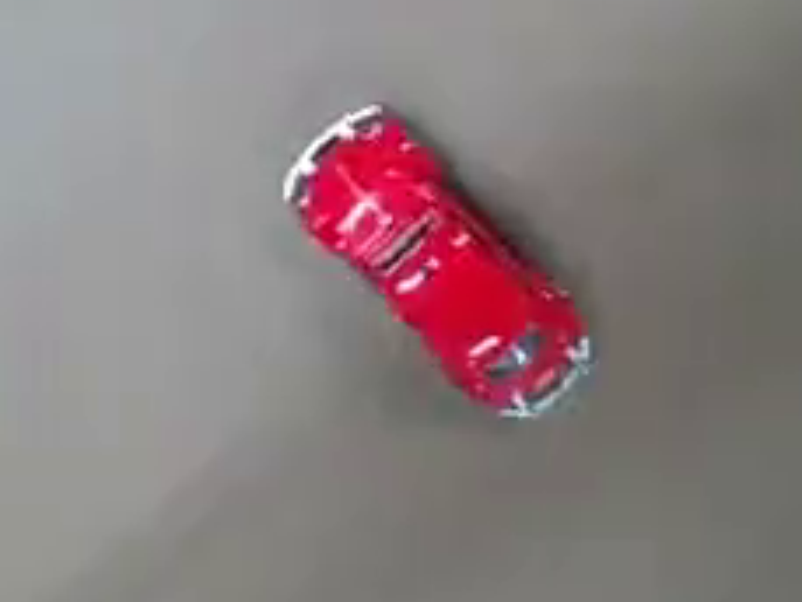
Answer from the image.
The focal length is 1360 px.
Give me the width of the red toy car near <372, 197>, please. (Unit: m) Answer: 0.039
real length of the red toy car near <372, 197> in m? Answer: 0.116
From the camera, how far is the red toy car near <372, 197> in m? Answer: 0.430
